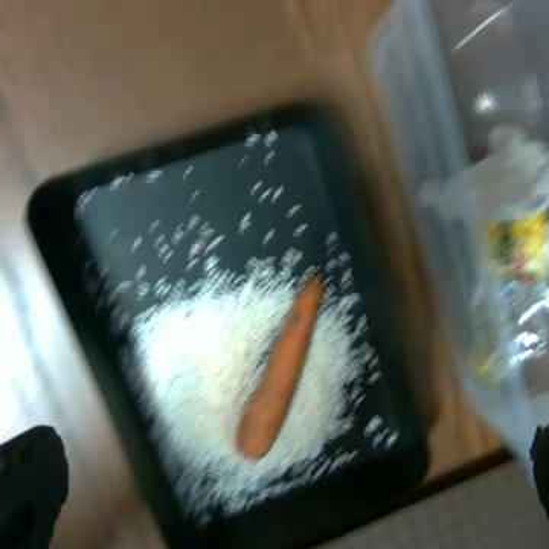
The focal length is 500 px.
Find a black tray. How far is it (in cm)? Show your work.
Position in the image: (81, 238)
Edge pixels: (100, 384), (386, 299)
Size in pixels = √((386 − 100)² + (384 − 299)²) = 298 px
True size ≈ 20.2 cm
Distance = focal length × true size / size in pixels = 500 × 20.2 / 298 = 33.9 cm
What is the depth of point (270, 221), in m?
0.337
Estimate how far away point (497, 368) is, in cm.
29.3
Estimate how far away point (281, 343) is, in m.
0.333
